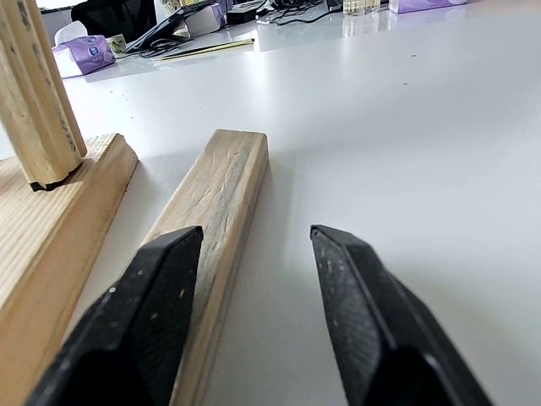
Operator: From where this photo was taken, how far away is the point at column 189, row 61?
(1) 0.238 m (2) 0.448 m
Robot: 2
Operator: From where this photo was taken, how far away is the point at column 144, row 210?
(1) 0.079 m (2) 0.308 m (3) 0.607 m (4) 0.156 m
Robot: 4
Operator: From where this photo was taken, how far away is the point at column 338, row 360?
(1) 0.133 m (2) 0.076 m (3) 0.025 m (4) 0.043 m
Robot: 2
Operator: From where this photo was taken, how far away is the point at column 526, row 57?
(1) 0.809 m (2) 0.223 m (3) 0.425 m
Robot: 2
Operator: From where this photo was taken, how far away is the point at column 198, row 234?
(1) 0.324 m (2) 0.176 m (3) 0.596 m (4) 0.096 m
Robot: 4
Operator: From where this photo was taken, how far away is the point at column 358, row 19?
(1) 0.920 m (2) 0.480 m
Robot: 2
